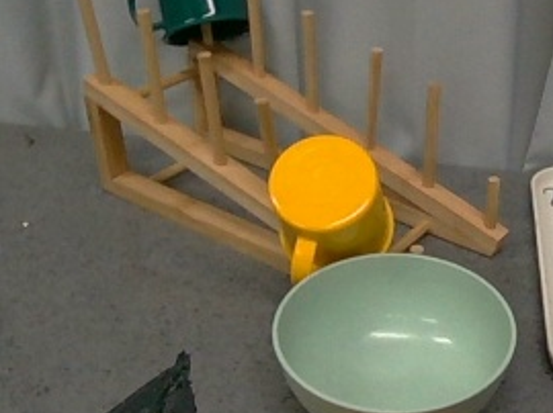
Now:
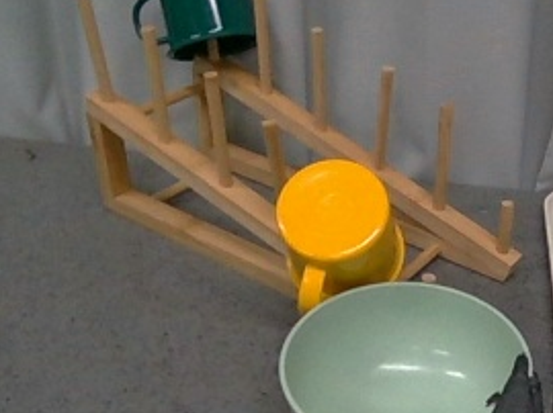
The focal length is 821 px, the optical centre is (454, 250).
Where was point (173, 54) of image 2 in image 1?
[168, 38]
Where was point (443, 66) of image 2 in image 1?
[431, 49]
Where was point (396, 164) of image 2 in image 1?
[386, 144]
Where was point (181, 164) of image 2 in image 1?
[177, 144]
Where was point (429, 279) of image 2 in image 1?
[417, 250]
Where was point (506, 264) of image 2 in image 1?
[494, 239]
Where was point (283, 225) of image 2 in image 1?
[276, 200]
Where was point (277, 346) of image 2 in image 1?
[270, 316]
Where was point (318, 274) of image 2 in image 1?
[309, 246]
